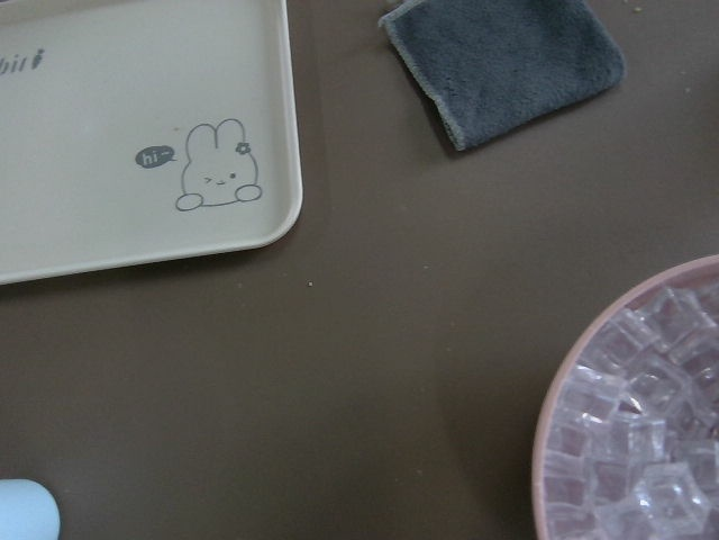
* **the surface at <586, 480> depth value:** 23.9 centimeters
* **more distant of the surface at <376, 498> / the surface at <342, 25>:** The surface at <342, 25>
* **the surface at <244, 222> camera range:** 35.0 centimeters
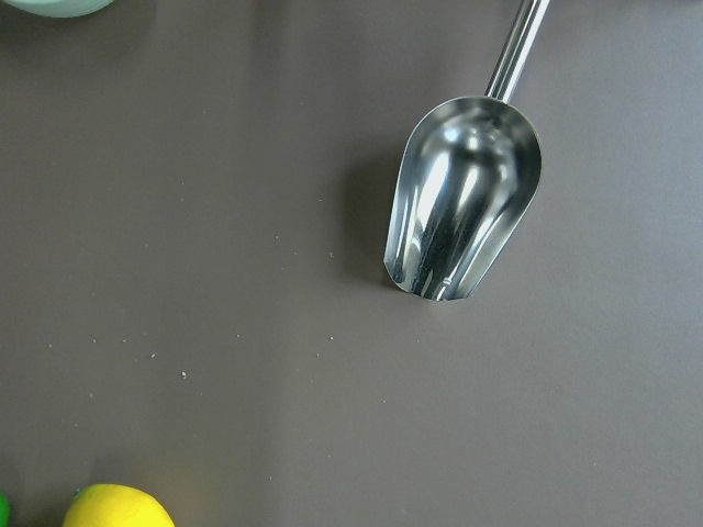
* **the surface at <479, 135> depth value:** 37.7 centimeters
* **the surface at <634, 164> camera range:** 40.5 centimeters
